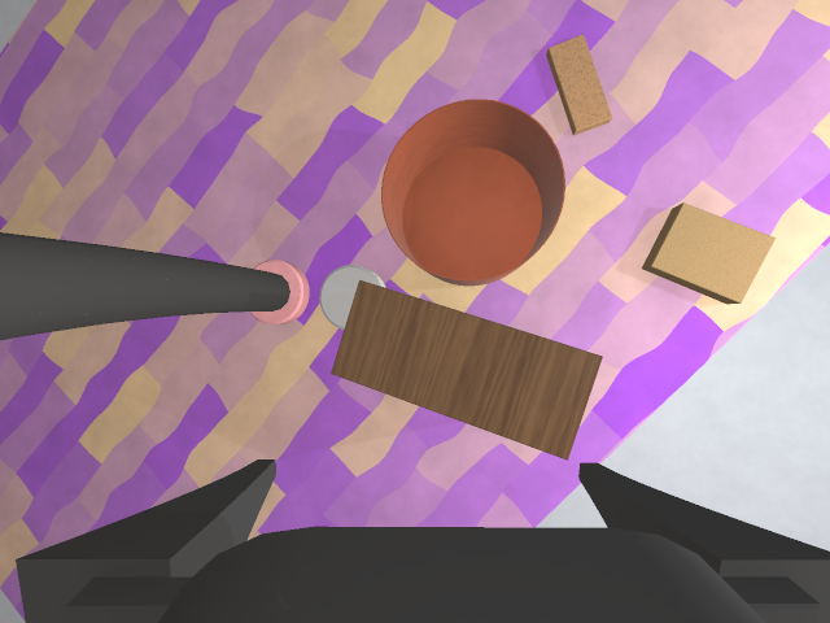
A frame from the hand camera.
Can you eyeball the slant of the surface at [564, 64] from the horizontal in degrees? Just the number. 0
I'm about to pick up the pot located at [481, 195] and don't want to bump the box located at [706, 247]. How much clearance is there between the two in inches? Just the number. 4.9
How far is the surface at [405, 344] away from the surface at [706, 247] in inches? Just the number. 14.1
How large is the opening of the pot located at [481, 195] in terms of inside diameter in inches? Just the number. 7.2
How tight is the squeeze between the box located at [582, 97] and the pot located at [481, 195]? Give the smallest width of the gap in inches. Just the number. 2.6
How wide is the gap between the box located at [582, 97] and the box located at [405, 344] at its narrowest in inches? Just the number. 9.8
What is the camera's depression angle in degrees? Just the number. 81
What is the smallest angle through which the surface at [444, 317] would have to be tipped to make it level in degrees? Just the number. 0
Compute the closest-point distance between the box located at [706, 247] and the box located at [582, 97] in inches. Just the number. 5.1
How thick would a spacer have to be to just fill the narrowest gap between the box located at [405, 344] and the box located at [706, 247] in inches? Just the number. 5.2
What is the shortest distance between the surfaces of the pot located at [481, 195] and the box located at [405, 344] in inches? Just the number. 1.1
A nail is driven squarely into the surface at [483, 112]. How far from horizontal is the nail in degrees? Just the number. 1
